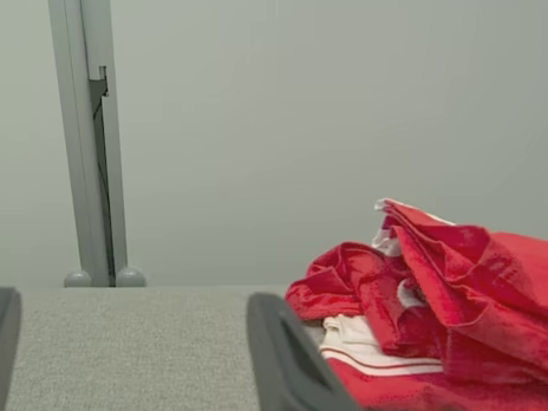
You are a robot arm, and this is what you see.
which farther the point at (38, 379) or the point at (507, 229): the point at (507, 229)
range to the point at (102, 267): 74.2cm
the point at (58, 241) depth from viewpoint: 71.7cm
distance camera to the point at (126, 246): 73.7cm
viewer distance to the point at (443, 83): 70.6cm
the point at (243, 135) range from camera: 70.4cm
